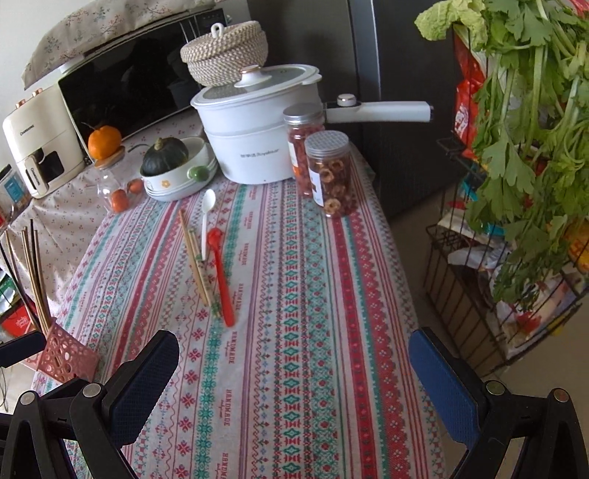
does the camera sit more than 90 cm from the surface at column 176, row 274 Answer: No.
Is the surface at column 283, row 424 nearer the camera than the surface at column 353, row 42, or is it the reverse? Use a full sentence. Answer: Between the surface at column 283, row 424 and the surface at column 353, row 42, the lens is nearest to the surface at column 283, row 424.
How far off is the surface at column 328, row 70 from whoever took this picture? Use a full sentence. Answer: The distance between the camera and the surface at column 328, row 70 comes out to 58.3 cm.
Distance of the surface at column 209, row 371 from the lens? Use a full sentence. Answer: The z-distance from the camera to the surface at column 209, row 371 is 27.5 cm.
